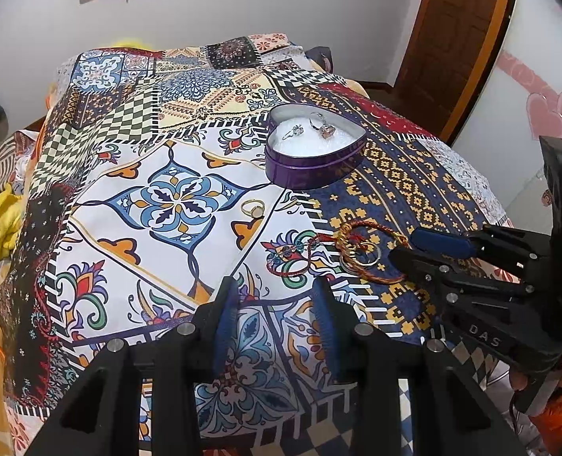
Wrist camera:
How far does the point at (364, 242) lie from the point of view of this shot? 7.1 inches.
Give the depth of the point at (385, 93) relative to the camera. 71.6 inches.
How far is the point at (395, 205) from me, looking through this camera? 7.9 inches.
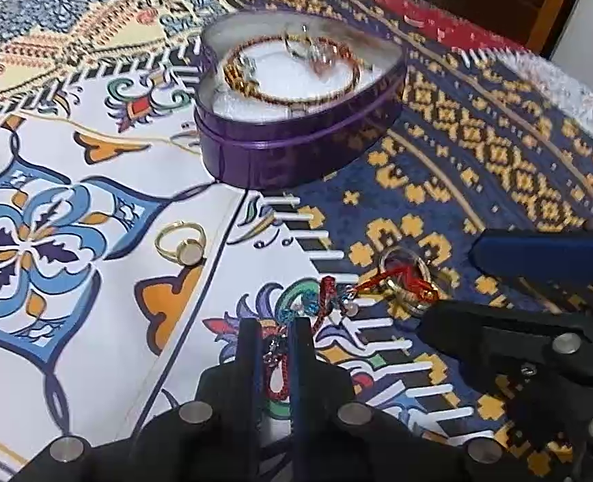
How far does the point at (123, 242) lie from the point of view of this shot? 5.7 inches.
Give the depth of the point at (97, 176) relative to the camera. 6.5 inches.
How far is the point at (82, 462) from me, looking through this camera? 2.4 inches.
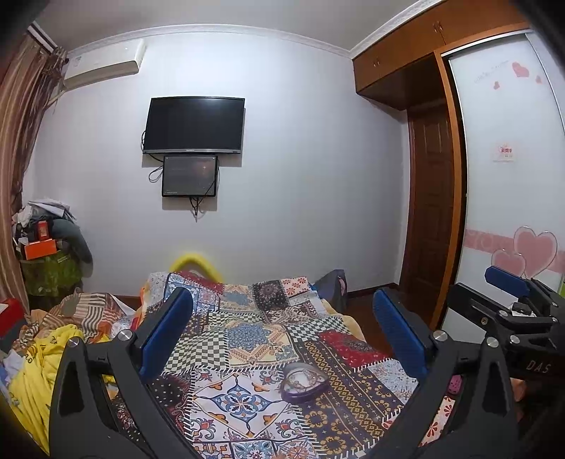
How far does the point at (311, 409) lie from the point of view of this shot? 11.8 inches.
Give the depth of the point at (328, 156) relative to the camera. 69.2 inches.
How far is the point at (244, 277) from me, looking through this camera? 65.7 inches.
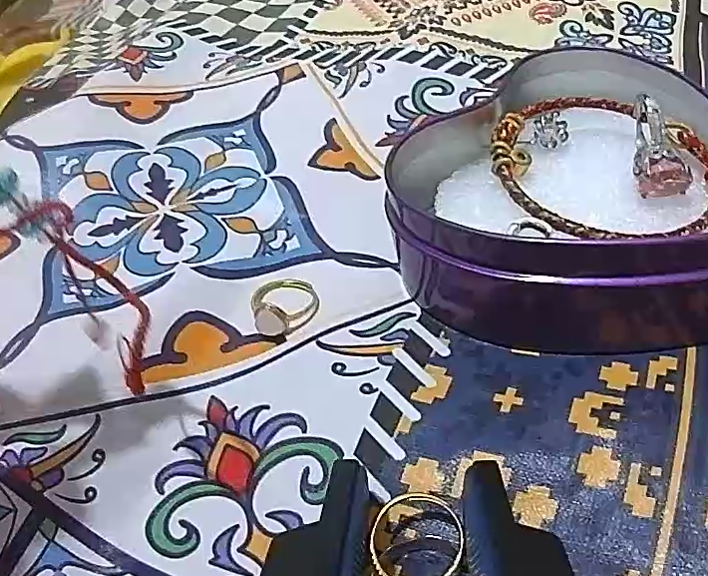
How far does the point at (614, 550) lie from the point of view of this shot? 4.2 inches.
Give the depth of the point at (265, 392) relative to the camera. 6.0 inches.
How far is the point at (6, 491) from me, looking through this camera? 4.9 inches.
